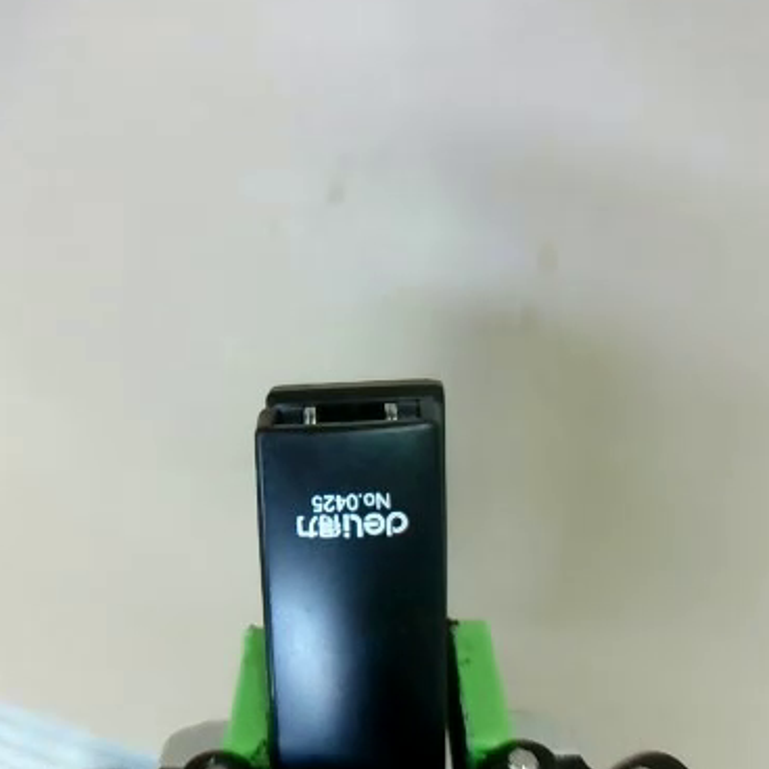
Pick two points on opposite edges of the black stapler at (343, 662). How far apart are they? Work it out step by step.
Physical span: about 2.8 cm
Edges: (266, 664), (446, 660)
Apparent span = sqrt((446 - 266)^2 + (664 - 660)^2) = 180 px
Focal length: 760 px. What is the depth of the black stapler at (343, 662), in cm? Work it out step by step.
Distance from the camera = focal length * physical span / apparent span = 760 * 2.8 / 180 = 11.8 cm
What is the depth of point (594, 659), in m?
0.31
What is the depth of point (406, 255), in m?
0.27
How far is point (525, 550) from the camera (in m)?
0.30
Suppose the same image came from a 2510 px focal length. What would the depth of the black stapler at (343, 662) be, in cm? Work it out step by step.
Distance from the camera = focal length * physical span / apparent span = 2510 * 2.8 / 180 = 39.0 cm
